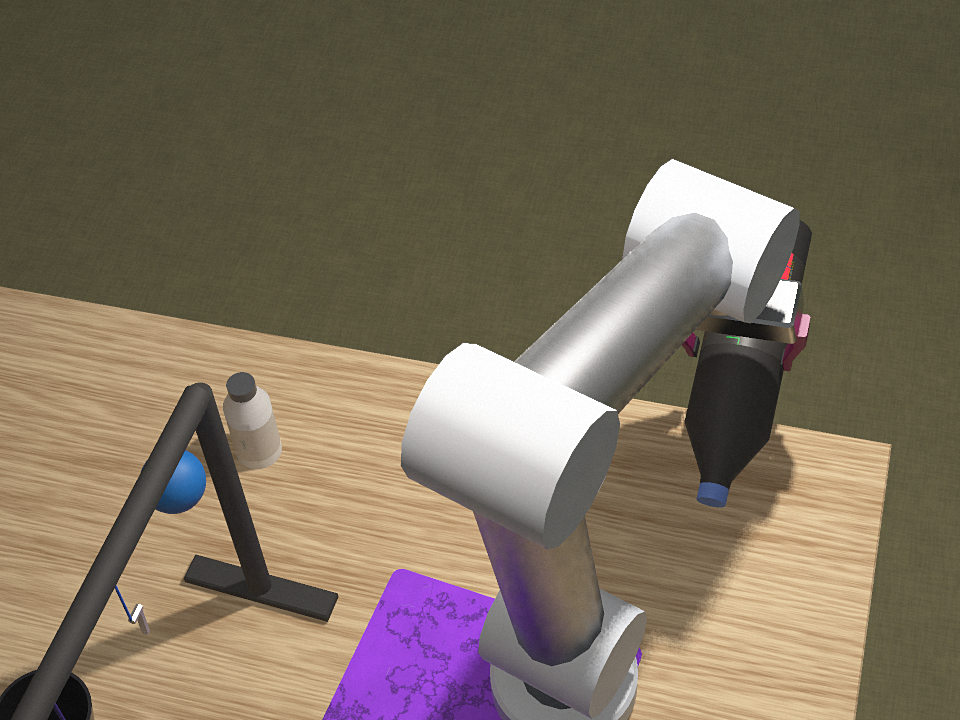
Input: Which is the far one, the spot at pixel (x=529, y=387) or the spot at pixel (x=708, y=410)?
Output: The spot at pixel (x=708, y=410) is more distant.
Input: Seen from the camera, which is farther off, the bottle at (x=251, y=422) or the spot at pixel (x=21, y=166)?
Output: Looks like the spot at pixel (x=21, y=166).
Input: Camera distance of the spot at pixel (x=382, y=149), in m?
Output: The depth is 3.05 metres.
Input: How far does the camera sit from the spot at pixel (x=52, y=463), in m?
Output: About 1.83 metres from the camera.
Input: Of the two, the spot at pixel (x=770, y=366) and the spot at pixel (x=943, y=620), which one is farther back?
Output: My answer is the spot at pixel (x=943, y=620).
